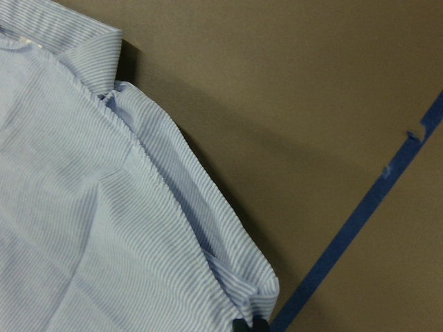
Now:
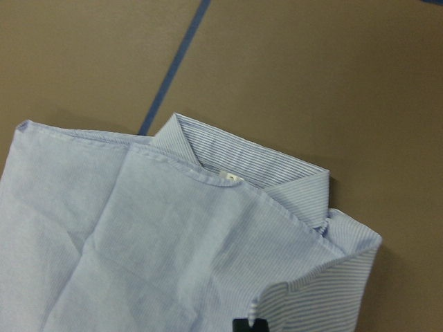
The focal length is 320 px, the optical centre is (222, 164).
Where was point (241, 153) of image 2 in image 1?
[42, 15]
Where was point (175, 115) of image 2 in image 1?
out of view
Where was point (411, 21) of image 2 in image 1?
out of view
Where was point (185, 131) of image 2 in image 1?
out of view
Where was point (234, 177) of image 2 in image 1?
[30, 41]
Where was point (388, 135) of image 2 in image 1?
out of view
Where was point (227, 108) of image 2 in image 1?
out of view
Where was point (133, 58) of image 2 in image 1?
out of view
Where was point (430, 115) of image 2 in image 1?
out of view
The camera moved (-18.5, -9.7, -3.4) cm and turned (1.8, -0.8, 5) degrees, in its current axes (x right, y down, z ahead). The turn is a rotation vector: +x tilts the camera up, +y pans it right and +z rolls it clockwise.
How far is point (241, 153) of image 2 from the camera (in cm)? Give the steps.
In image 1: (42, 15)
Lens distortion: small
With the camera's turn undone = (42, 15) rotated by (-1.8, 0.8, -5) degrees = (39, 44)
Shift in x = 39 − 241 = -202 px
Pixels from centre = 39 − 222 = -183 px
Depth = (focal length × move right − pixels from centre × move ahead) / shift = (320 × (-18.5) − (-183) × (-3.4)) / (-202) = (-5920 − 622.2) / (-202) = -6542.2 / (-202) = 32.4 cm
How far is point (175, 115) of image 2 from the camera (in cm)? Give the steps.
In image 1: out of view, so can't triangulate
Depth ≈ 33.9 cm
